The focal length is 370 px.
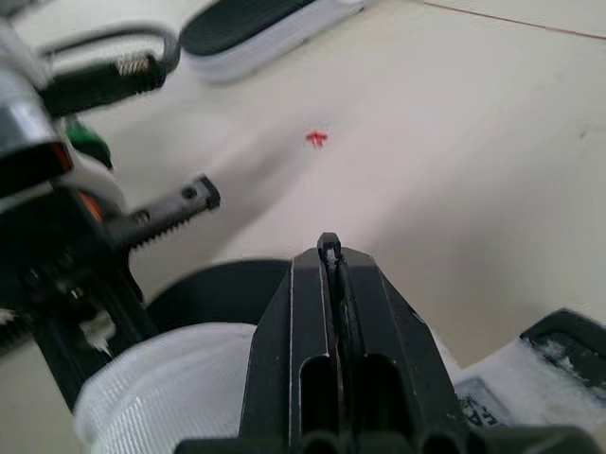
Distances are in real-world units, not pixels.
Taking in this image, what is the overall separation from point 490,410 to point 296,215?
0.368 feet

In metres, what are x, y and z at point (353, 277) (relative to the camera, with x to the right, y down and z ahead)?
(0.011, 0.010, 0.078)

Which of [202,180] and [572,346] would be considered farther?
[202,180]

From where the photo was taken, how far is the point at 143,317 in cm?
12.6

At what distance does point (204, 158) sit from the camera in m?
0.22

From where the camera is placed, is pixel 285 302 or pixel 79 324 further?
pixel 79 324

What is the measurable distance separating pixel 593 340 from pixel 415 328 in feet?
0.21

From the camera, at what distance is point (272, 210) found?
0.18 meters

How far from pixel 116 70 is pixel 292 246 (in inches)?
3.73

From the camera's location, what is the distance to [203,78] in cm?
25.1

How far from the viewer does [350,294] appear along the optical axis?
0.07 meters

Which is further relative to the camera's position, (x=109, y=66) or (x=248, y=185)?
(x=248, y=185)

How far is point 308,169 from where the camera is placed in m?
0.19

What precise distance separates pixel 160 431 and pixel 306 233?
0.10 metres

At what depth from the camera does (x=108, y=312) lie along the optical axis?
0.13m

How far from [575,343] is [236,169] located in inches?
6.51

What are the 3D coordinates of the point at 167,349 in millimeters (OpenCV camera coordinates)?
(-35, 31, 96)

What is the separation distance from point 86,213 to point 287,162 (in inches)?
3.97

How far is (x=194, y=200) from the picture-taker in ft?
0.50

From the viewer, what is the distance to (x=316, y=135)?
0.20m

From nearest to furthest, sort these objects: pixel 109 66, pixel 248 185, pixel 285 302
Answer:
pixel 285 302 → pixel 109 66 → pixel 248 185

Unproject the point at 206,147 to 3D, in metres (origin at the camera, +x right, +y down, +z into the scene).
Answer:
(-0.058, -0.051, 0.222)

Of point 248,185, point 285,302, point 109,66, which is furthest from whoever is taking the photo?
point 248,185
